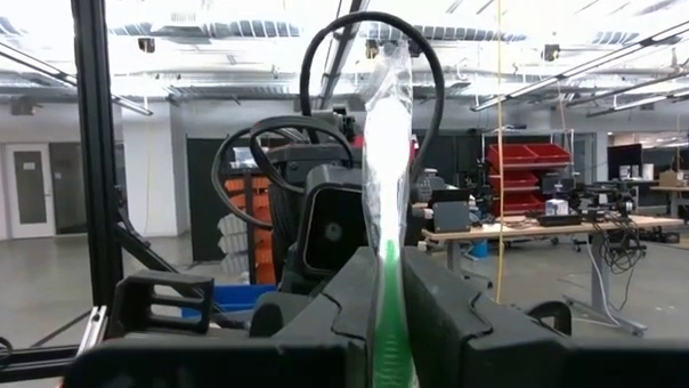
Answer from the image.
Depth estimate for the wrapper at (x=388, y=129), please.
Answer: 0.11 metres
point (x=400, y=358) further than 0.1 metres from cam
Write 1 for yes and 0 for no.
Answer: 0
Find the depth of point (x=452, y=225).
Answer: 2.17 metres
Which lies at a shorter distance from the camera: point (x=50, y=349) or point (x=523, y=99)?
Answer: Point (x=50, y=349)
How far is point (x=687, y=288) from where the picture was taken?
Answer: 3.06 metres
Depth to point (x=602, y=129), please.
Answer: 4.99 metres
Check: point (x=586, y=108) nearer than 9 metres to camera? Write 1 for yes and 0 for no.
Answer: 1
